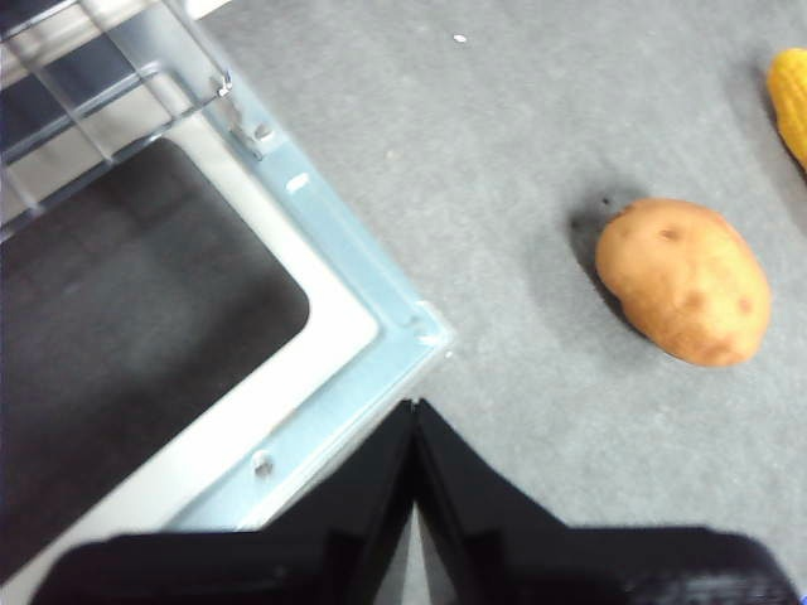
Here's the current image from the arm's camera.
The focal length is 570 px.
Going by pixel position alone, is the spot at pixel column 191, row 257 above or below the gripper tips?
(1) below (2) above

(2) above

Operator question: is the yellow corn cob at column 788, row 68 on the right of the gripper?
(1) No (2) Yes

(2) Yes

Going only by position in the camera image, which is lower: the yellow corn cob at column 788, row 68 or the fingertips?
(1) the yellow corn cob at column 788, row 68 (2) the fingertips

(2) the fingertips

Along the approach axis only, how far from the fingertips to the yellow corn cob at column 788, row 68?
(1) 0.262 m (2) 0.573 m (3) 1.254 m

(1) 0.262 m

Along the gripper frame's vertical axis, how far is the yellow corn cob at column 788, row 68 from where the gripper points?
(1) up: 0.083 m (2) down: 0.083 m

(1) up: 0.083 m

